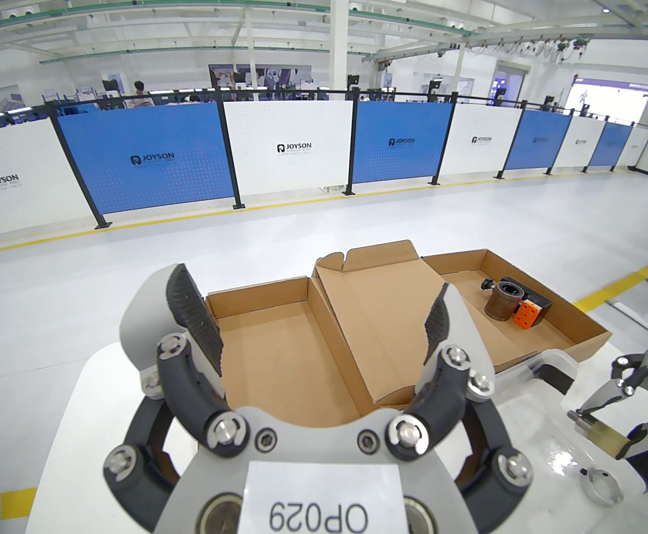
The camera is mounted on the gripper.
What is the distance between the camera and the spot at (135, 54)? Answer: 11.6 feet
The spot at (393, 109) — depth? Answer: 9.1 feet
In this picture, how far from the camera is the spot at (482, 115)? Answer: 10.3 feet
Check if the spot at (381, 145) is closer to camera than the spot at (73, 169). Answer: No
depth of the spot at (138, 148) Answer: 7.2 feet
Estimate how far from the lens the spot at (490, 495) is. Answer: 0.2 feet
